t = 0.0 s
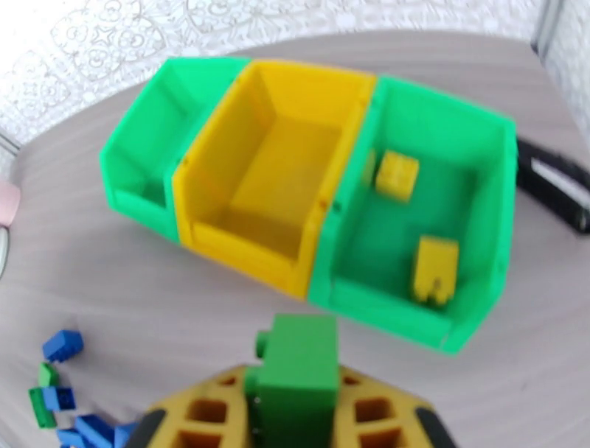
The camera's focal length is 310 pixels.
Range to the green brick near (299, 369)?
6.5 centimetres

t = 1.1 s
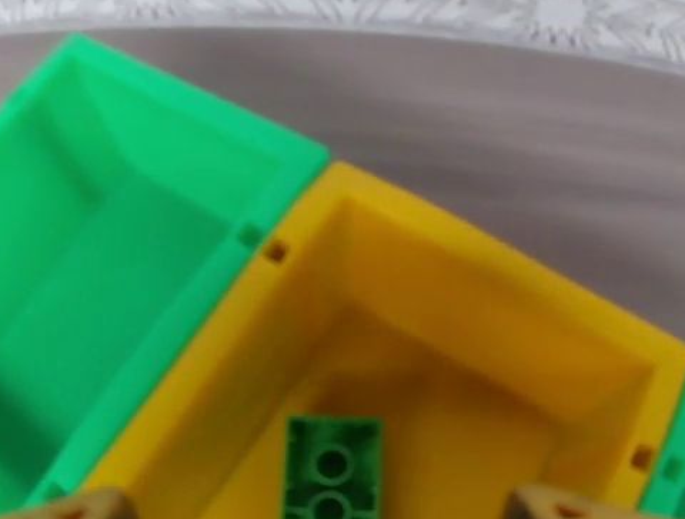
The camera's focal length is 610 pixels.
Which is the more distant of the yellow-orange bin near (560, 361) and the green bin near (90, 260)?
The green bin

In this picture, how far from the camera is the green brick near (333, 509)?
18.0 centimetres

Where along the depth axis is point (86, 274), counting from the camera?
24.2 centimetres

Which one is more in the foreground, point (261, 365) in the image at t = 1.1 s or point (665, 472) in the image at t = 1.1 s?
Point (665, 472) in the image at t = 1.1 s

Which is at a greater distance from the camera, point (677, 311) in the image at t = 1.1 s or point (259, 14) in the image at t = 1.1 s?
Point (259, 14) in the image at t = 1.1 s

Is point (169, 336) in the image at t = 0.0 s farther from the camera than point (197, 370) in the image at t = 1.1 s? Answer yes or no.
Yes

